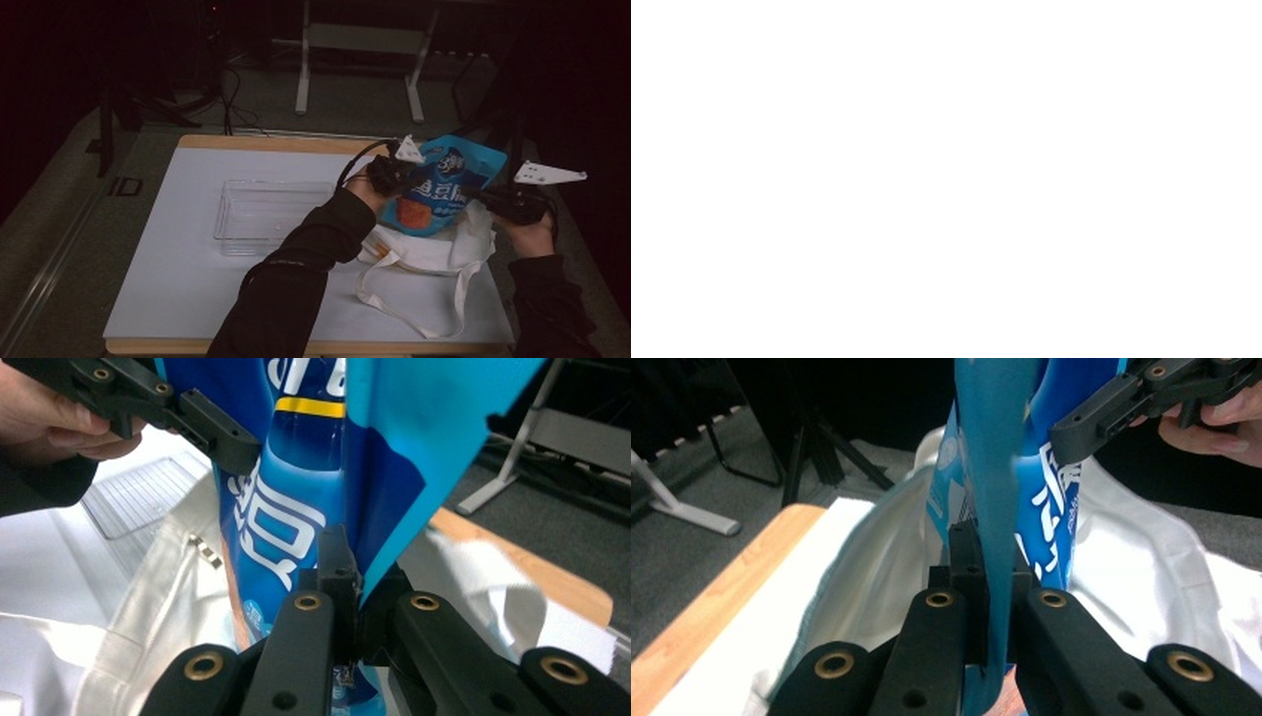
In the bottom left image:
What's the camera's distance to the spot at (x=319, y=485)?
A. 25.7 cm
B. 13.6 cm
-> B.
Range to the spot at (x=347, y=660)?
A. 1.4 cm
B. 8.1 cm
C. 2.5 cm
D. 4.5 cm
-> B.
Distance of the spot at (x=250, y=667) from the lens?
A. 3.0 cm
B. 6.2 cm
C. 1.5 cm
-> B.
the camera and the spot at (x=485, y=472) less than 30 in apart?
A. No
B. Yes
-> A.
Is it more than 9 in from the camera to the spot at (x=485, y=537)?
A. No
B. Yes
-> B.
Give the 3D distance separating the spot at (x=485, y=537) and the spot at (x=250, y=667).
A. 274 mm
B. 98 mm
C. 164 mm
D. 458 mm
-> D.
